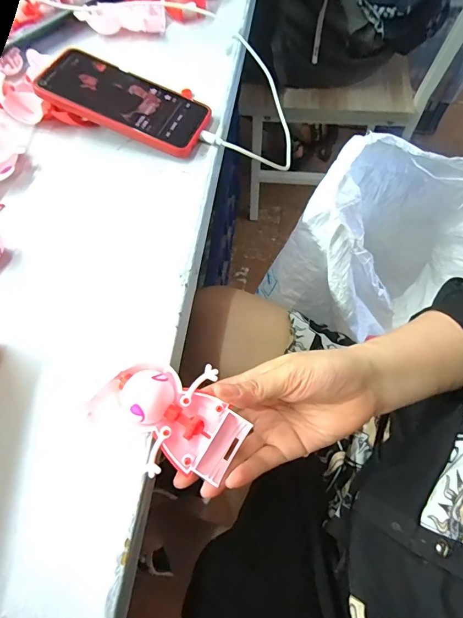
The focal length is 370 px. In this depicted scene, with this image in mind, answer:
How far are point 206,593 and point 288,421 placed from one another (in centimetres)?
26.6

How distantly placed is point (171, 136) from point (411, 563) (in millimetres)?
409

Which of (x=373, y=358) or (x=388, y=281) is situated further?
(x=388, y=281)

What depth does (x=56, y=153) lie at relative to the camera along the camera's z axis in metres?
0.387

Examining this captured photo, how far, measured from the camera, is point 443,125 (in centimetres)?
136.6

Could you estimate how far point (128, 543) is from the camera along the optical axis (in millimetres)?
231

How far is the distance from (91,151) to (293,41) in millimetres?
649

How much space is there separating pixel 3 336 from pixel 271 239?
102.7cm

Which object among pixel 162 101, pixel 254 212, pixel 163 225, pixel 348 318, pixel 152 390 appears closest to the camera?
pixel 152 390

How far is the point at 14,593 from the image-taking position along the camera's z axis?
0.222 m

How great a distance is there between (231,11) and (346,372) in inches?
19.49

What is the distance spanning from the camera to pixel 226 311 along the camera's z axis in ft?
1.557

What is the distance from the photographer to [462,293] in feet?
1.163

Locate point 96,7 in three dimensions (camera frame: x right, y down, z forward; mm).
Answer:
(-165, -368, 448)

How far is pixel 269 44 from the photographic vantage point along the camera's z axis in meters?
0.802

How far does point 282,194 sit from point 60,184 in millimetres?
964

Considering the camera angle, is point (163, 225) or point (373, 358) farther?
point (163, 225)

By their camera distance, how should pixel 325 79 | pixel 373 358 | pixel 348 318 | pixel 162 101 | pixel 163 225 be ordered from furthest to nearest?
pixel 325 79 > pixel 348 318 > pixel 162 101 > pixel 163 225 > pixel 373 358

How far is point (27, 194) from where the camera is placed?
1.201ft

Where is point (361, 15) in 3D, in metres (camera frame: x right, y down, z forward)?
(0.255, -0.573, 0.717)

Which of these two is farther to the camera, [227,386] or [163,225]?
[163,225]

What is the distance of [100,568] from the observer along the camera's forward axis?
225mm

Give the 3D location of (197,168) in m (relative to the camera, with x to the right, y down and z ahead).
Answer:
(-0.034, -0.139, 0.363)
